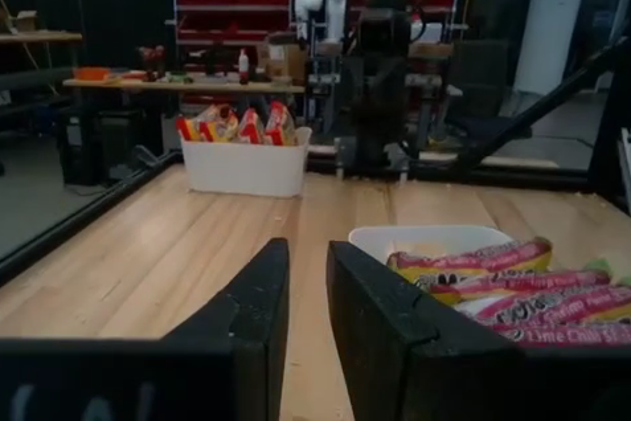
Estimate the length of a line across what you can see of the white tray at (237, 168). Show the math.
True size ~ 18.1 cm
Edge pixels: (188, 174), (304, 161)
Size in the image = sqrt((304 - 188)**2 + (174 - 161)**2) = 117 px
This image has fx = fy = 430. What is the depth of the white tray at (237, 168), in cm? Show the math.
Distance = focal length * true size / size in the image = 430 * 18.1 / 117 = 66.5 cm
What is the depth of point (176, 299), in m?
0.407
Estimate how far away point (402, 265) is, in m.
0.295
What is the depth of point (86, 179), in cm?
295.4
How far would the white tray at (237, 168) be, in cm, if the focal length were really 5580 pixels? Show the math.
Distance = focal length * true size / size in the image = 5580 * 18.1 / 117 = 863.2 cm
